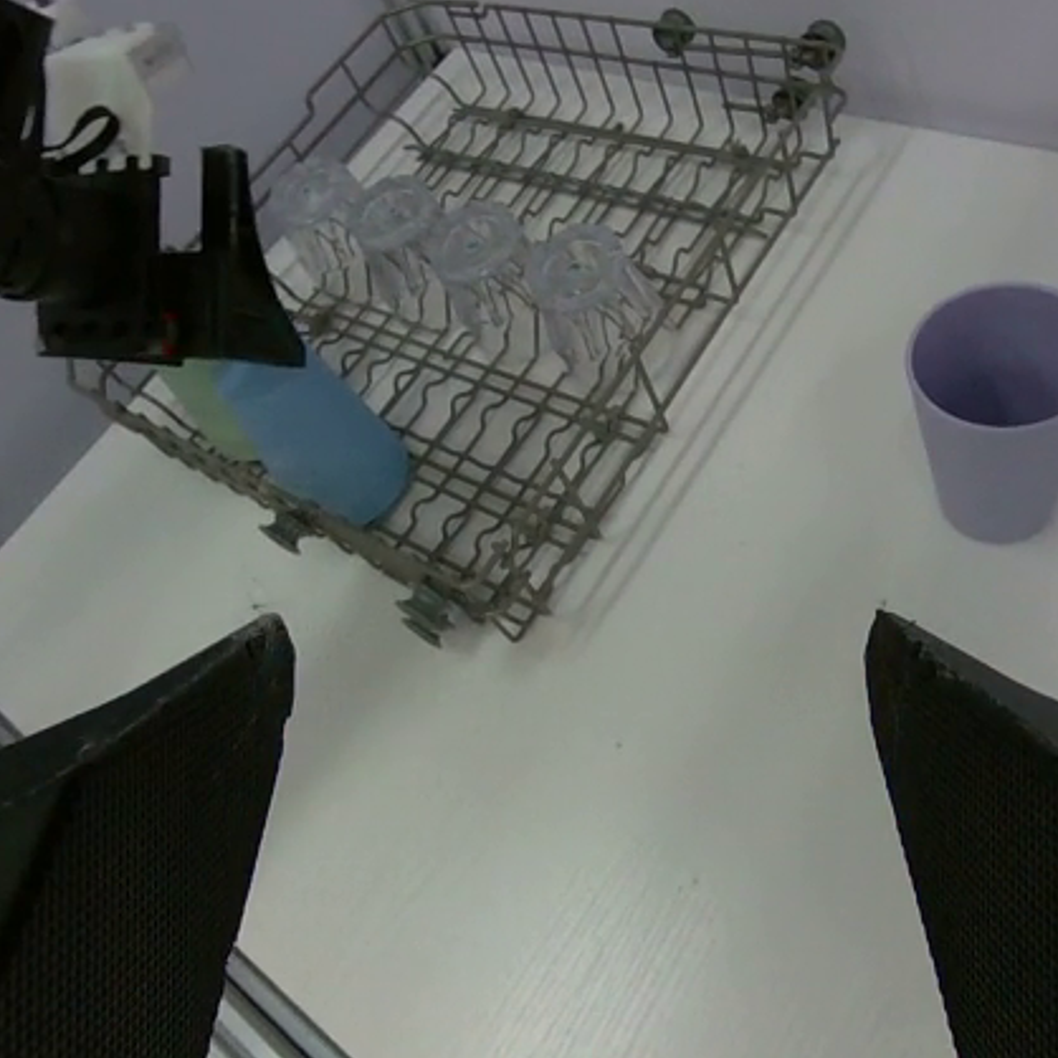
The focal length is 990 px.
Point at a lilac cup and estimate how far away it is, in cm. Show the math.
Pixel: (1006, 360)
Opposite edges: (947, 514), (1037, 286)
Size in the image = √((1037 − 947)² + (514 − 286)²) = 245 px
Actual size ≈ 12.5 cm
Depth = focal length × actual size / size in the image = 990 × 12.5 / 245 = 50.5 cm
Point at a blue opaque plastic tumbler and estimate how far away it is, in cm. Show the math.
Pixel: (325, 444)
Opposite edges: (270, 474), (354, 389)
Size in the image = √((354 − 270)² + (474 − 389)²) = 120 px
Actual size ≈ 7.3 cm
Depth = focal length × actual size / size in the image = 990 × 7.3 / 120 = 60.2 cm
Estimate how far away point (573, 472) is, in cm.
64.6
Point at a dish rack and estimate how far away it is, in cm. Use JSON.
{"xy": [684, 135], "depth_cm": 78.1}
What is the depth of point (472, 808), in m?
0.547
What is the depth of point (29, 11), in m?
0.375
